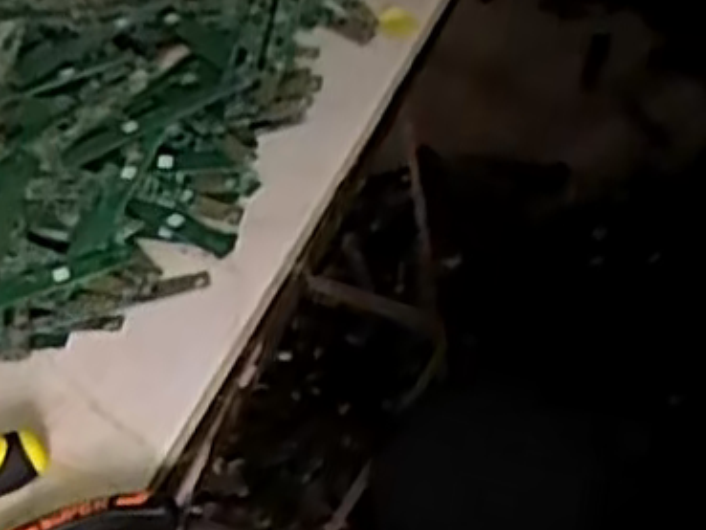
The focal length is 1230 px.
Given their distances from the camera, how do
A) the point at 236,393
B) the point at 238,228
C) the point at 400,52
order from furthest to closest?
the point at 400,52 > the point at 238,228 > the point at 236,393

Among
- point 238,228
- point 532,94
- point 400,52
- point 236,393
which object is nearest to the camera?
point 236,393

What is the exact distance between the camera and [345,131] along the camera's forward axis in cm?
61.3

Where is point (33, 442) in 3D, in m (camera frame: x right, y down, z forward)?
(-0.124, 0.070, 0.482)

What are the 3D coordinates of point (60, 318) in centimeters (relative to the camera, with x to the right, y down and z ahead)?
(-12.9, 2.4, 55.1)

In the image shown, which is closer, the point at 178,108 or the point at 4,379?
the point at 4,379

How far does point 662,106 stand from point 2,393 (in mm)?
743

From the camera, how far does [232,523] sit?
0.964m

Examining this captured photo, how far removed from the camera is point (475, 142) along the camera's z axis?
1184 millimetres

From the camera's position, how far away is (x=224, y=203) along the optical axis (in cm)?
58.9

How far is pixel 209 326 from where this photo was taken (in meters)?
0.543

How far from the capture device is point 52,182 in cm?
58.9

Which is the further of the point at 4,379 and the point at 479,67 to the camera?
the point at 479,67

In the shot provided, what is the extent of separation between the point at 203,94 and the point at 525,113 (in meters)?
0.604

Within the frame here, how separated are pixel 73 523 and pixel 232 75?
25.6cm

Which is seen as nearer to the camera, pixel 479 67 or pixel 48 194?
pixel 48 194

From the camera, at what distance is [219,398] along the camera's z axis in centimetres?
52.4

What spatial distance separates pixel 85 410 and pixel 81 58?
0.678 feet

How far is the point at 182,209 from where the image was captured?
58.3 cm

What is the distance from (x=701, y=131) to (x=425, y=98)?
0.861 ft

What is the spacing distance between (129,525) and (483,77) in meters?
0.826

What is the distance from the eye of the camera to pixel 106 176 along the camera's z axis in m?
0.587

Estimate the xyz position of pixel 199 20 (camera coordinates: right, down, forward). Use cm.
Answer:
(-7.8, -12.5, 66.3)
